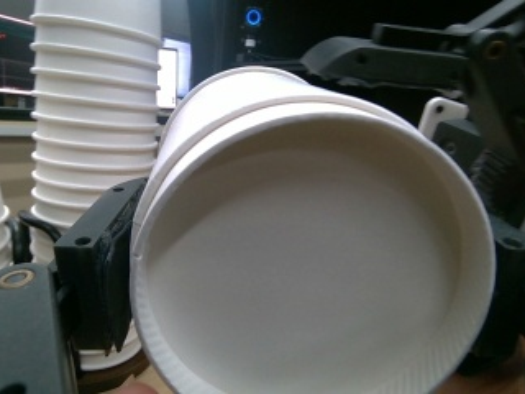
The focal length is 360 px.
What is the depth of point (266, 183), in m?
0.07
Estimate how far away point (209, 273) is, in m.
0.07
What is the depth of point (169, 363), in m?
0.08
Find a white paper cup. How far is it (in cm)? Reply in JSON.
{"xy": [312, 248], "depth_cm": 7.2}
